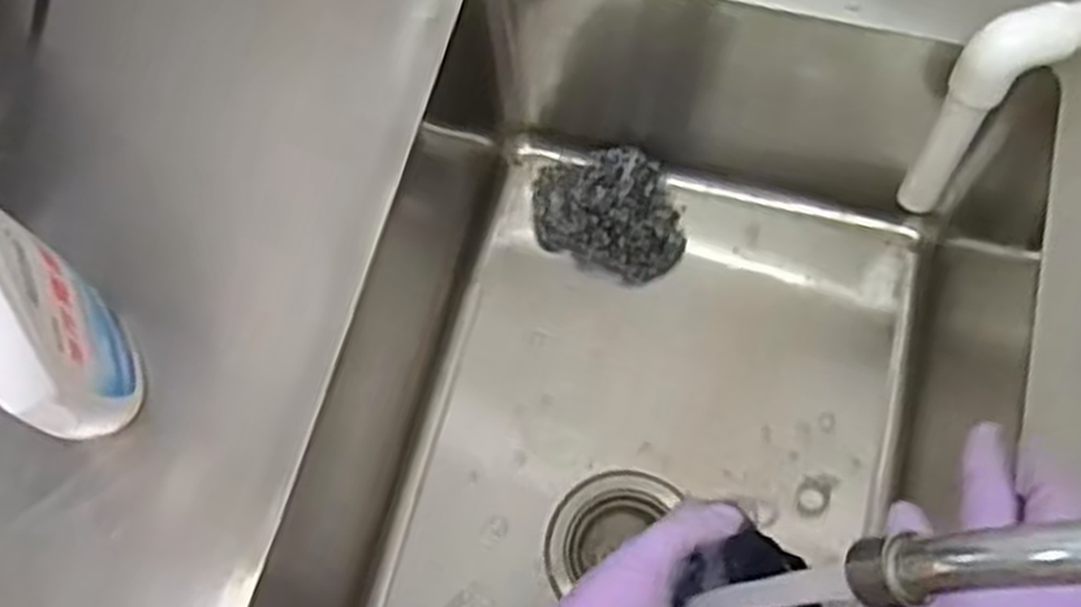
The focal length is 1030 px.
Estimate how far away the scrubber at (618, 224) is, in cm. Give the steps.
Edge pixels: (531, 215), (681, 215)
Real span ≈ 11.8 cm
Span in pixels = 681 - 531 = 150 px
Distance from the camera = focal length * real span / span in pixels = 1030 * 11.8 / 150 = 81.0 cm
